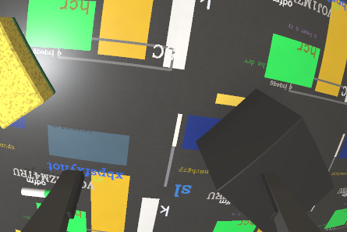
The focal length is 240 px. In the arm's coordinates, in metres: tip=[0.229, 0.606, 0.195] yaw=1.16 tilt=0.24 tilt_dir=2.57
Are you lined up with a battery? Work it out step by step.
Battery: at (35, 192)
Where the gripper would land: (155, 86)
Error right in the picture ≈ -0.147 m
Error up in the picture ≈ -0.134 m
Picture right, in the arm's axes = (cos(yaw), sin(yaw)) = (cos(1.16), sin(1.16)) = (0.399, 0.917)
Picture up, in the arm's axes = (-sin(yaw), cos(yaw)) = (-0.917, 0.399)
Move = error right · picture right + error up · picture up = -0.147 · (0.399, 0.917) + (-0.134) · (-0.917, 0.399) = (0.064, -0.188) m
Goal = tip + move = (0.229, 0.606) + (0.064, -0.188) = (0.293, 0.418) m
Length of the move = √(0.064² + (-0.188)²) = 0.199 m
Lined up (within 0.02 m)? 0.199 ≥ 0.02, so no
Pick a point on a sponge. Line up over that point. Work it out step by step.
Sponge: at (6, 70)
Where the gripper would land: (155, 86)
Error right in the picture ≈ -0.138 m
Error up in the picture ≈ 0.023 m
Picture right, in the arm's axes = (cos(yaw), sin(yaw)) = (cos(1.16), sin(1.16)) = (0.399, 0.917)
Picture up, in the arm's axes = (-sin(yaw), cos(yaw)) = (-0.917, 0.399)
Move = error right · picture right + error up · picture up = -0.138 · (0.399, 0.917) + 0.023 · (-0.917, 0.399) = (-0.076, -0.117) m
Goal = tip + move = (0.229, 0.606) + (-0.076, -0.117) = (0.153, 0.489) m
Length of the move = √((-0.076)² + (-0.117)²) = 0.140 m
Lined up already (within 0.02 m)? 0.140 ≥ 0.02, so no
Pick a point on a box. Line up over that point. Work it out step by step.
Box: at (263, 148)
Where the gripper would land: (155, 86)
Error right in the picture ≈ 0.080 m
Error up in the picture ≈ -0.024 m
Picture right, in the arm's axes = (cos(yaw), sin(yaw)) = (cos(1.16), sin(1.16)) = (0.399, 0.917)
Picture up, in the arm's axes = (-sin(yaw), cos(yaw)) = (-0.917, 0.399)
Move = error right · picture right + error up · picture up = 0.080 · (0.399, 0.917) + (-0.024) · (-0.917, 0.399) = (0.054, 0.064) m
Goal = tip + move = (0.229, 0.606) + (0.054, 0.064) = (0.283, 0.670) m
Length of the move = √(0.054² + 0.064²) = 0.084 m
Lined up already (within 0.02 m)? 0.084 ≥ 0.02, so no
